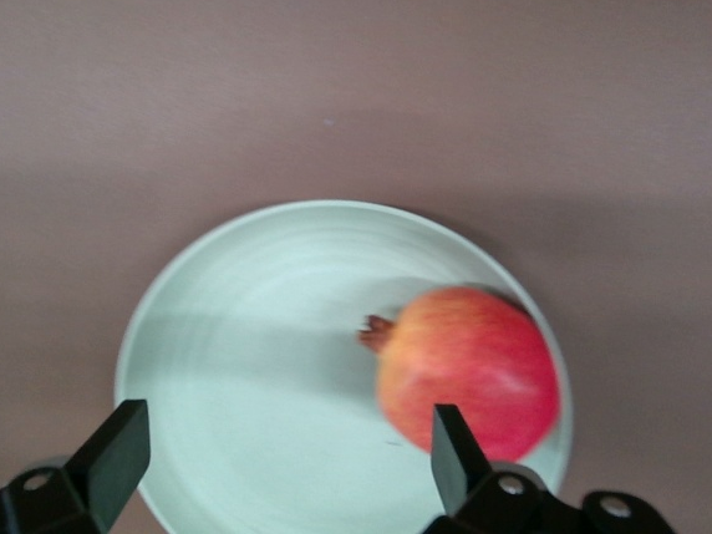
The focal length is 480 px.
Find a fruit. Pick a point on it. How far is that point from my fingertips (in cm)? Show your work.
Where the fingertips would meet: at (294, 412), depth ≈ 16.4 cm
Fruit: at (461, 346), depth ≈ 18.4 cm
Ahead = object depth - fingertip depth = 18.4 - 16.4 = 2.0 cm
Right of the fingertips ≈ 6.2 cm
Down from the fingertips ≈ -1.8 cm
Distance = √(ahead² + right² + down²) = √(2.0² + 6.2² + (-1.8)²) = 6.8 cm
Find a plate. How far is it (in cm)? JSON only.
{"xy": [275, 441], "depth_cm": 25.7}
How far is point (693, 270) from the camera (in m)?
0.23
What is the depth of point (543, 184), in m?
0.23
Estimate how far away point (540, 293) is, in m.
0.24
